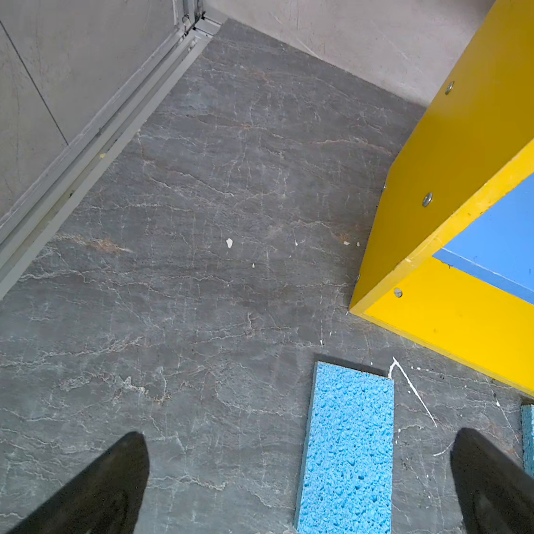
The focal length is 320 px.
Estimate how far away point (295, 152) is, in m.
0.402
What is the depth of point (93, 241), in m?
0.306
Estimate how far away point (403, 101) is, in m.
0.487
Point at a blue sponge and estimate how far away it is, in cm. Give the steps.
Pixel: (345, 487)
Endpoints: (304, 449), (392, 459)
Apparent size = √((392 - 304)² + (459 - 449)²) = 89 px
True size ≈ 7.7 cm
Depth = focal length · true size / apparent size = 320 · 7.7 / 89 = 27.7 cm
